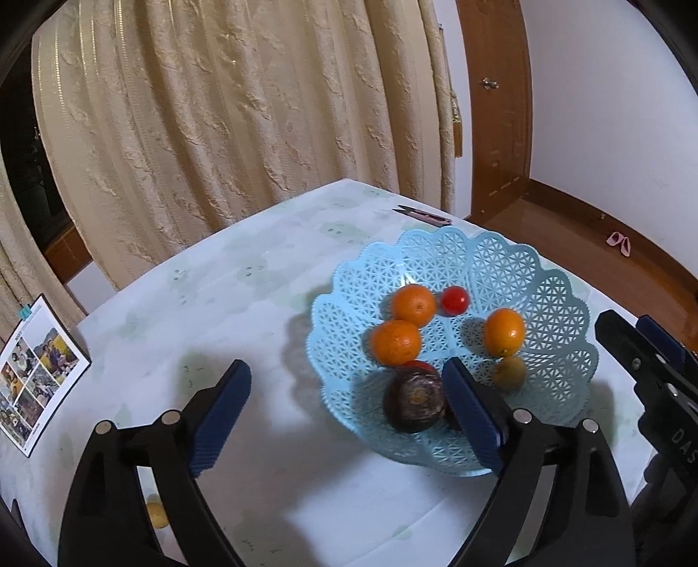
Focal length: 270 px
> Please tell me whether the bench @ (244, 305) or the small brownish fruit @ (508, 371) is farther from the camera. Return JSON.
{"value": "bench"}
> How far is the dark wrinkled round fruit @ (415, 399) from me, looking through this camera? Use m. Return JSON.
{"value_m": 0.144}
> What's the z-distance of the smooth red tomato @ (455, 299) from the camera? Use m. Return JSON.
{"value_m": 0.220}
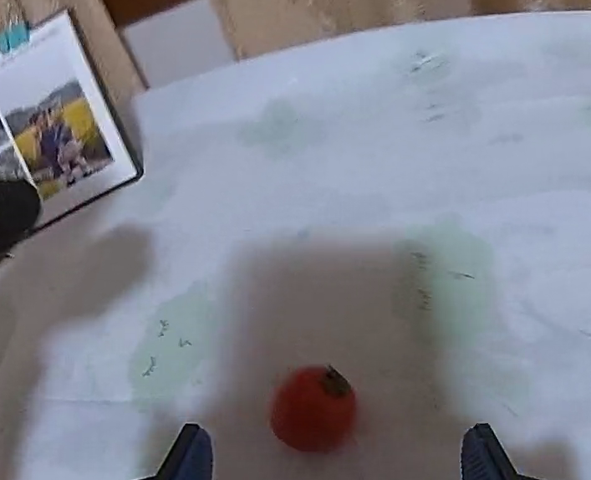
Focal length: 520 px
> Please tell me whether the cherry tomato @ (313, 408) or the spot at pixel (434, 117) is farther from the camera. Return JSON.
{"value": "spot at pixel (434, 117)"}
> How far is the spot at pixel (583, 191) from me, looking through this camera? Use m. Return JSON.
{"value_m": 0.213}
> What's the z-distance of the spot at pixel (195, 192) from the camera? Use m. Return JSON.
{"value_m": 0.322}
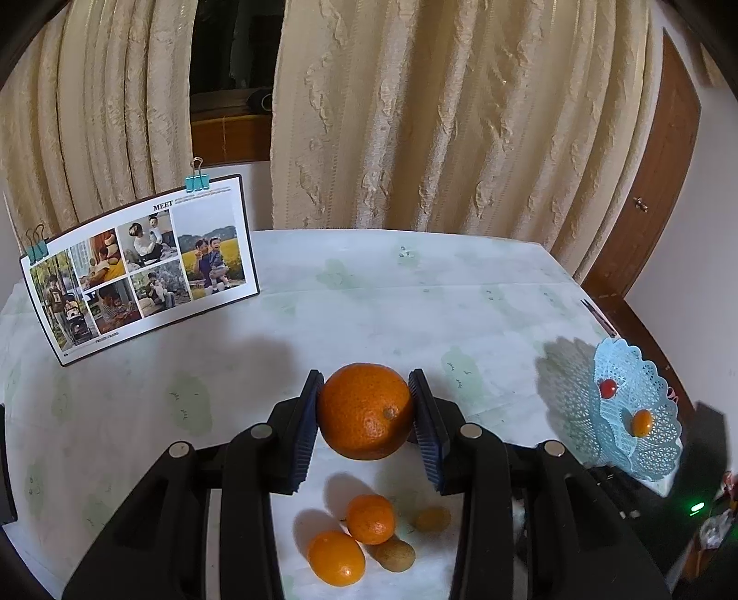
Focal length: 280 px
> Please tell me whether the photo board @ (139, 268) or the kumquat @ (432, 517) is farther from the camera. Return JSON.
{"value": "photo board"}
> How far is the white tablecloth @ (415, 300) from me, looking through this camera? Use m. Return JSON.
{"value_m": 0.357}
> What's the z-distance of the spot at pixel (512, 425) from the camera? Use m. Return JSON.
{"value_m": 0.240}
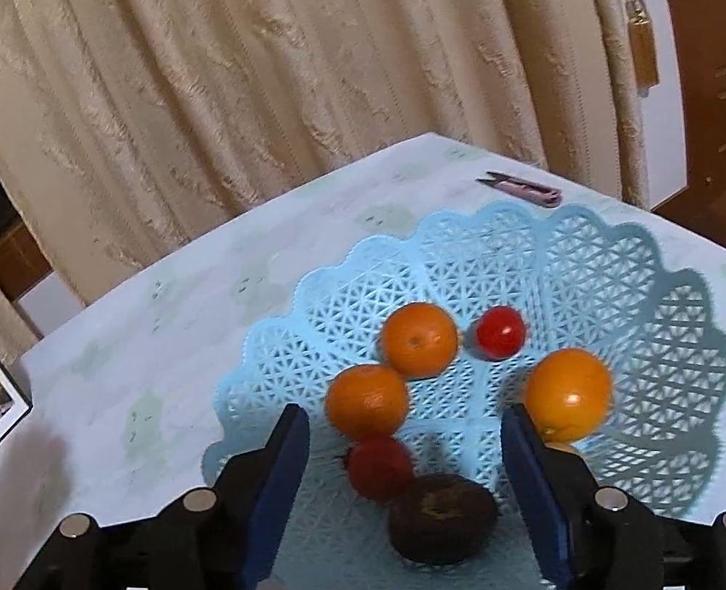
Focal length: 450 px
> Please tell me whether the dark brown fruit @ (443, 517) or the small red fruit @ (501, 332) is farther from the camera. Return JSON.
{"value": "small red fruit"}
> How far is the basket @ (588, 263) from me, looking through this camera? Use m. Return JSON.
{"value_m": 0.200}
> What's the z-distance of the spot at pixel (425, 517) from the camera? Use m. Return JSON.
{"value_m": 0.140}
